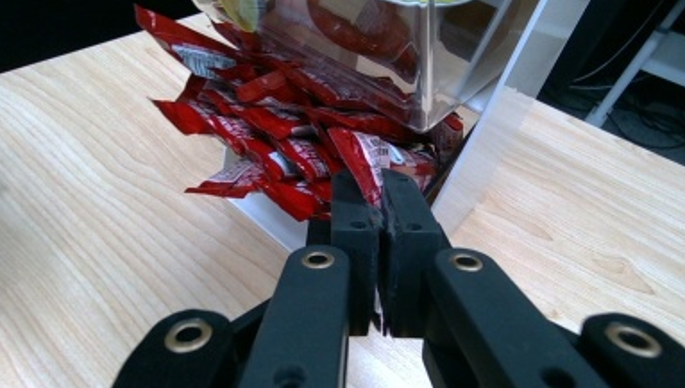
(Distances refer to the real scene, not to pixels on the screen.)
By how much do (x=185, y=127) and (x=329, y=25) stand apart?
0.085 meters

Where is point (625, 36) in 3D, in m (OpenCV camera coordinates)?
(1.089, -0.608, 1.491)

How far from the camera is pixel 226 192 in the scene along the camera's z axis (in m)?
0.147

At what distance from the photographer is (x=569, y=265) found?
0.863ft

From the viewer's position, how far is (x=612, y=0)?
3.835 feet

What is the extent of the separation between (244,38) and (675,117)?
2.129 metres

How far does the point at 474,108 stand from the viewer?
5.75 inches

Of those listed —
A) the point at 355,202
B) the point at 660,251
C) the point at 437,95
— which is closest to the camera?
the point at 355,202

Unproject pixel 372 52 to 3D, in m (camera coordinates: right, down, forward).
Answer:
(0.009, -0.041, 0.113)

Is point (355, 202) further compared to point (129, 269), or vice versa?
point (129, 269)

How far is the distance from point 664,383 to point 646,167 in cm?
38.2

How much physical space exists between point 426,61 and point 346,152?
3.9 cm

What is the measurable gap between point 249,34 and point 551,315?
0.749ft

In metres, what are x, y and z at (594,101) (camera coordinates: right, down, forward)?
(1.058, -0.391, 1.629)

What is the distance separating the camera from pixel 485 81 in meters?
0.146

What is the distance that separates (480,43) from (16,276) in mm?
260

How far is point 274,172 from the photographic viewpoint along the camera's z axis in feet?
0.518

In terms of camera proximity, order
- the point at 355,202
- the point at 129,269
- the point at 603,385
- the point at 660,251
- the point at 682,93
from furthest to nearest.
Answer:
1. the point at 682,93
2. the point at 660,251
3. the point at 129,269
4. the point at 355,202
5. the point at 603,385

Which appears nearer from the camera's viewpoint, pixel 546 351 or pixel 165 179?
pixel 546 351

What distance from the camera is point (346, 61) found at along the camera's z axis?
12.6 cm

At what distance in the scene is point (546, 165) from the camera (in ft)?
1.095

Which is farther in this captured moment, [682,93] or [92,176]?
[682,93]

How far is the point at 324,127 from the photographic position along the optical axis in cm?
15.5
